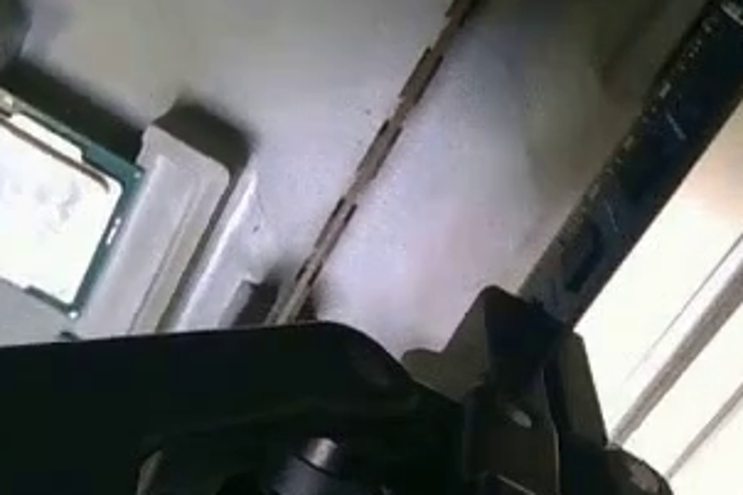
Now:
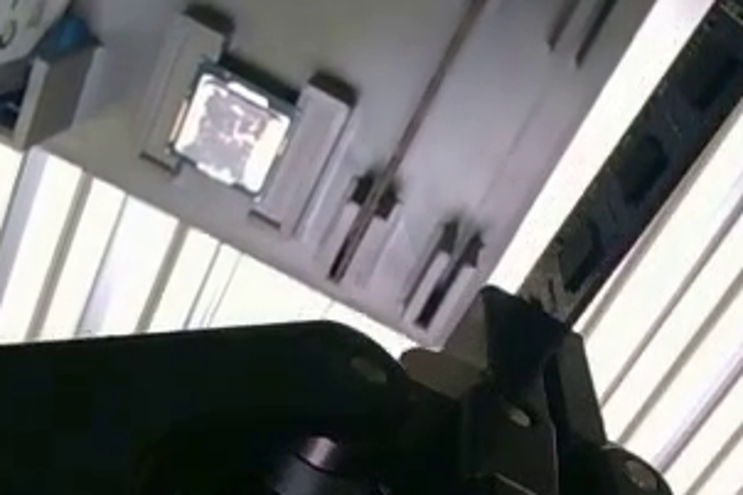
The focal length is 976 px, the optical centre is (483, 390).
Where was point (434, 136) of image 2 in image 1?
[383, 224]
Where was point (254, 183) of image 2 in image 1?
[65, 289]
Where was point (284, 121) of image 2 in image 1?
[112, 188]
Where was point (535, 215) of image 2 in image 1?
hidden
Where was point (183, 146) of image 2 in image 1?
out of view
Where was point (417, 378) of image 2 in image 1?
on the gripper
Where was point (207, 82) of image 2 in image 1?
out of view
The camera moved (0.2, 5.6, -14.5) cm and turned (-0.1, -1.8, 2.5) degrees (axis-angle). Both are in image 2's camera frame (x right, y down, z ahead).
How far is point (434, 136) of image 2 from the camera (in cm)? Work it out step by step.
Match in image 1: (383, 224)
Lens distortion: small
With the camera's turn undone = (383, 224) rotated by (0.1, 1.8, -2.5) degrees = (407, 227)
Shift in y = 227 − 136 = 91 px
Pixels from centre = 227 − 390 = -163 px
Depth = (focal length × move down − pixels from centre × move ahead) ÷ shift = (976 × 5.6 − (-163) × (-14.5)) ÷ 91 = (5465.6 − 2363.5) ÷ 91 = 3102.1 ÷ 91 = 34.1 cm
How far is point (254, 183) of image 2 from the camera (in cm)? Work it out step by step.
Match in image 1: (65, 289)
Lens distortion: small
With the camera's turn undone = (65, 289) rotated by (0.1, 1.8, -2.5) degrees = (97, 306)
Shift in x = 97 − 254 = -157 px
Pixels from centre = 97 − 483 = -386 px
Depth = (focal length × move right − pixels from centre × move ahead) ÷ shift = (976 × 0.2 − (-386) × (-14.5)) ÷ (-157) = (195.2 − 5597) ÷ (-157) = -5401.8 ÷ (-157) = 34.4 cm
